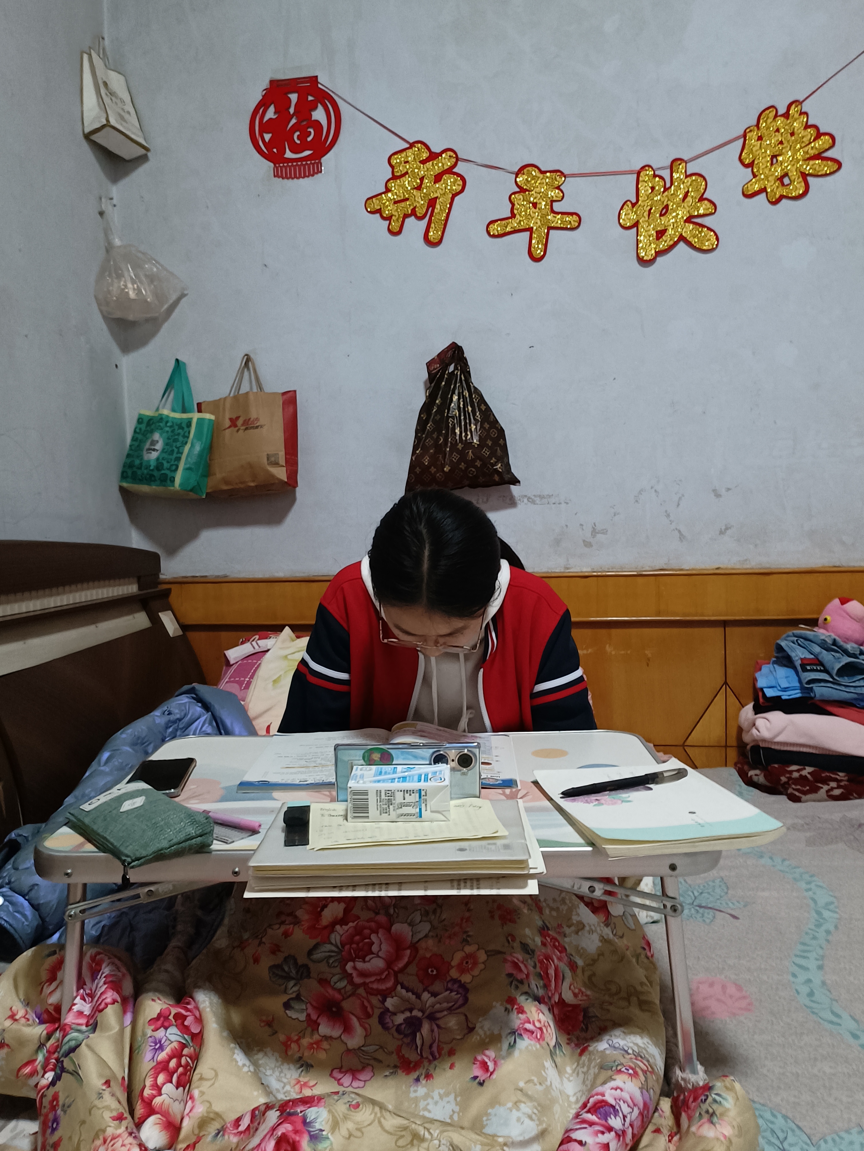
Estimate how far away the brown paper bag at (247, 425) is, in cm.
212.0
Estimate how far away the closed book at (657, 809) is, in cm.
99.0
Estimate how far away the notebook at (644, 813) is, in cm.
99.0
